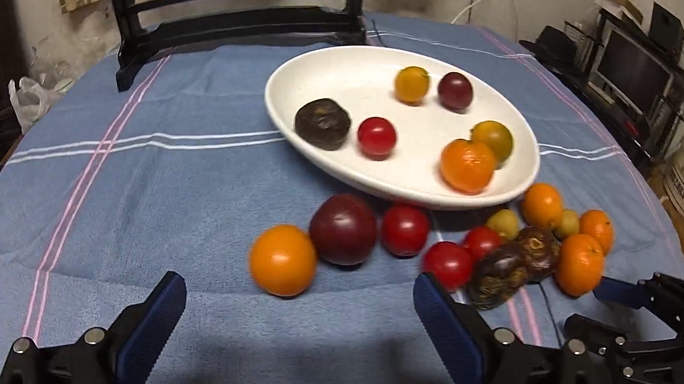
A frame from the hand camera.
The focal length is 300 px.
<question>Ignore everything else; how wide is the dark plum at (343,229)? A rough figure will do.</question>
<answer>Close to 4 centimetres.</answer>
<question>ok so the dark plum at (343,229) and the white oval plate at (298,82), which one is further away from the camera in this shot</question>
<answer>The white oval plate, I'd say.</answer>
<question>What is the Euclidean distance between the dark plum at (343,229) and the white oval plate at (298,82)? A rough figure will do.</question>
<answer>About 19 centimetres apart.</answer>
